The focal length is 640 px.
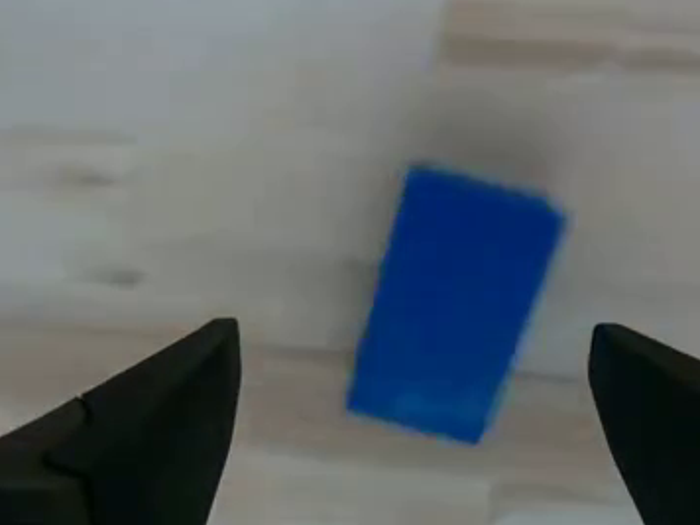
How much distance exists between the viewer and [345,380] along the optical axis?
0.180 metres

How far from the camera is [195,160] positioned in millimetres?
160

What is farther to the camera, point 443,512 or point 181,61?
point 443,512

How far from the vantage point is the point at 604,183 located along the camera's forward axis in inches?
5.93

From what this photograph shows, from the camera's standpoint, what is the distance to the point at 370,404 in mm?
163

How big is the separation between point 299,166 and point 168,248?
0.043 m

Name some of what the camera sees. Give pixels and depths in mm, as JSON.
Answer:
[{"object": "blue block", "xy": [455, 299], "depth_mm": 148}]

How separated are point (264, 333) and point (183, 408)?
0.096 m

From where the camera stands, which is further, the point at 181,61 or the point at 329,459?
the point at 329,459

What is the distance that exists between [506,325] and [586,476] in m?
0.065

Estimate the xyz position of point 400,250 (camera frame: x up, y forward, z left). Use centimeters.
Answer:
(0.3, 14.6, -1.1)

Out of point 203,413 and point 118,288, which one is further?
point 118,288

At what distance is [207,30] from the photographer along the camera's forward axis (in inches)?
5.82

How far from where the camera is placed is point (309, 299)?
17.1 cm

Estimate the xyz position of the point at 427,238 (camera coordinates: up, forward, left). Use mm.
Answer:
(5, 143, -17)

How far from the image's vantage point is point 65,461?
62 millimetres

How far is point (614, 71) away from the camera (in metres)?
0.141

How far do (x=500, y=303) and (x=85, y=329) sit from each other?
116 mm
